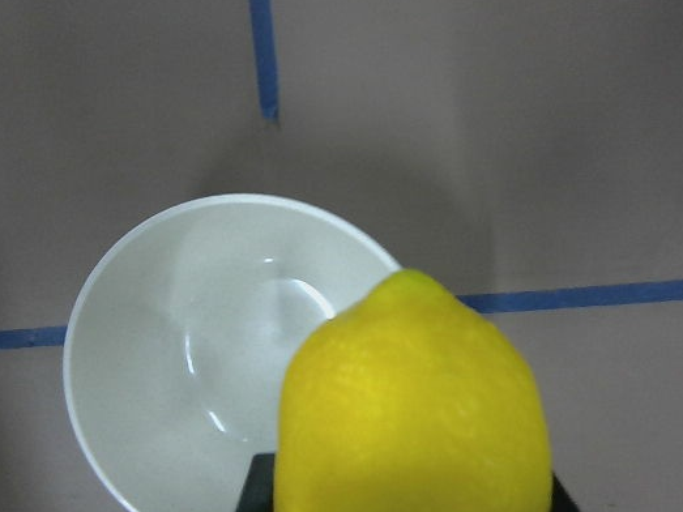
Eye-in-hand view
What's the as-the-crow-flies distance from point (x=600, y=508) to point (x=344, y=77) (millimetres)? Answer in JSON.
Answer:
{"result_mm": 248}
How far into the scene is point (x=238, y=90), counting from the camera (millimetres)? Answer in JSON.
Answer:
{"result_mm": 288}
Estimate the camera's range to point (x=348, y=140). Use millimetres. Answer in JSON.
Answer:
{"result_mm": 287}
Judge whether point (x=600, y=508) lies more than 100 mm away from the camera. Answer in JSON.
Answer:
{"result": true}
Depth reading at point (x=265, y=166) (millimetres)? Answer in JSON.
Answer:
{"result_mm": 293}
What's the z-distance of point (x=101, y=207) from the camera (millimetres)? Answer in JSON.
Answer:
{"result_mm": 303}
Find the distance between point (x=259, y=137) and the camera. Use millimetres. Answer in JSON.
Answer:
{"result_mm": 291}
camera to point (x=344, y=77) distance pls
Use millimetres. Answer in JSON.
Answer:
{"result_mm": 283}
